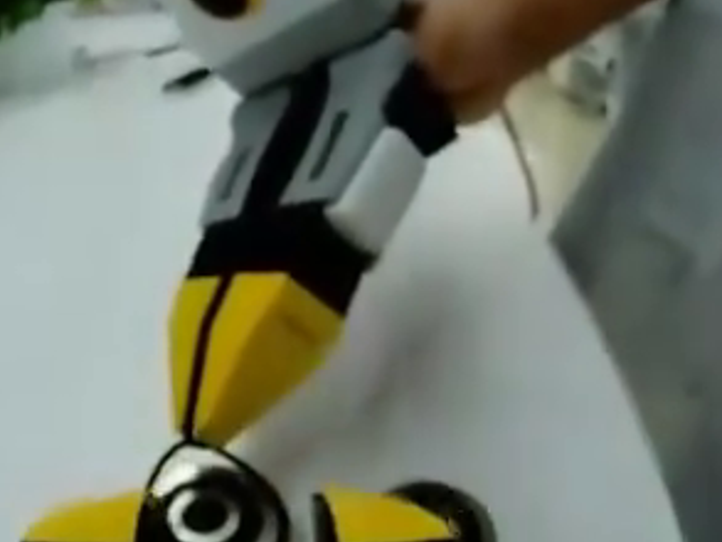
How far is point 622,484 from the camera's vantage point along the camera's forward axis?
0.171 metres

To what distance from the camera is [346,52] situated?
0.168 m

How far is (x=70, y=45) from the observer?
66.7 cm

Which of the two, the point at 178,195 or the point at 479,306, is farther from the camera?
the point at 178,195

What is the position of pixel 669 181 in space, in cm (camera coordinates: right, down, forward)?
(18.7, -4.9, 27.0)

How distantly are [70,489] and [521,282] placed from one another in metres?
0.236

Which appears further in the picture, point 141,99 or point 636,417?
point 141,99

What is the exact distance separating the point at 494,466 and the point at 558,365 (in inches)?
2.67

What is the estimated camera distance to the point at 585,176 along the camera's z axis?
31.7 centimetres

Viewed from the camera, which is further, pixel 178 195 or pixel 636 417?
pixel 178 195

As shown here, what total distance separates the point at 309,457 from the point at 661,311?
20.7 centimetres

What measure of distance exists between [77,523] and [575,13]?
0.865ft

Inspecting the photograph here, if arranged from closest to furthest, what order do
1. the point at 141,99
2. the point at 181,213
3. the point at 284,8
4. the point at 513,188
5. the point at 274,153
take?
the point at 284,8, the point at 274,153, the point at 181,213, the point at 513,188, the point at 141,99

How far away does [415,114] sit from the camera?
0.507 feet

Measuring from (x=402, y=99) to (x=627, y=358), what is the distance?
0.678 feet

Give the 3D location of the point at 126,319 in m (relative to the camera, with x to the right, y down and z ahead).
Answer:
(-0.108, 0.023, 0.226)

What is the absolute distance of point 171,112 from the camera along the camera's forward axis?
1.677ft

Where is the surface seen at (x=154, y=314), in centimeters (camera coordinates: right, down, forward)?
(-9.6, 2.1, 23.1)

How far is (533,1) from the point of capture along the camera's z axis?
20.6 centimetres

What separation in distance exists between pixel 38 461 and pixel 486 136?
45.2 cm

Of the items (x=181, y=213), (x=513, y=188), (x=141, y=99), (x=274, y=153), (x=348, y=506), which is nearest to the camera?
(x=348, y=506)

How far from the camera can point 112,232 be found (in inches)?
11.46

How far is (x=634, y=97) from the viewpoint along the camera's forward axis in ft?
0.936
